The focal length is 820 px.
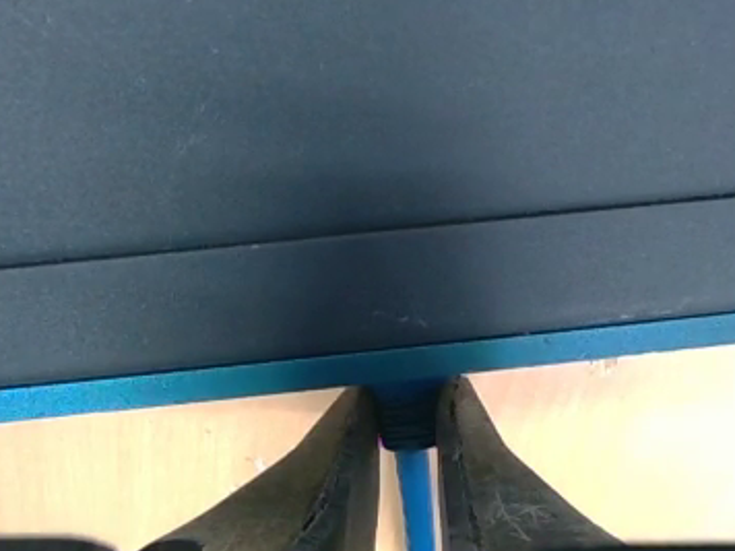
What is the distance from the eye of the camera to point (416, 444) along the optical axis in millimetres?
149

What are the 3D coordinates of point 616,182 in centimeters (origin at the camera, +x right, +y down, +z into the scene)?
(4.1, -1.5, 13.2)

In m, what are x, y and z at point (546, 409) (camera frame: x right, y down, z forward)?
(0.035, 0.026, 0.158)

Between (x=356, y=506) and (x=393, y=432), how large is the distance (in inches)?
1.76

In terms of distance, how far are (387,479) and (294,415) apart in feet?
0.09

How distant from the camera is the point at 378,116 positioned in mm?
125

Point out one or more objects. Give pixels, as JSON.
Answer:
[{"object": "switch", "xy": [436, 60]}]

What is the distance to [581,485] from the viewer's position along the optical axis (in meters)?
0.17

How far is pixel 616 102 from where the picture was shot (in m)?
0.13

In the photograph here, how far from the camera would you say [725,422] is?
0.535 feet

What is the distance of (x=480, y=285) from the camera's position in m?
0.14

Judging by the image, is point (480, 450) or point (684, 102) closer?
point (480, 450)

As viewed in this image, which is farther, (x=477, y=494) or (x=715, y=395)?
(x=715, y=395)

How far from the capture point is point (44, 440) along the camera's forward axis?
0.505ft

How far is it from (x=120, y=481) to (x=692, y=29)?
0.423 ft

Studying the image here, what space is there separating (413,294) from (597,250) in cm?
3.2

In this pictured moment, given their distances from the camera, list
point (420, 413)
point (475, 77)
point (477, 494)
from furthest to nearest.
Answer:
point (420, 413) > point (475, 77) > point (477, 494)

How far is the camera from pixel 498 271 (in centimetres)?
13.7
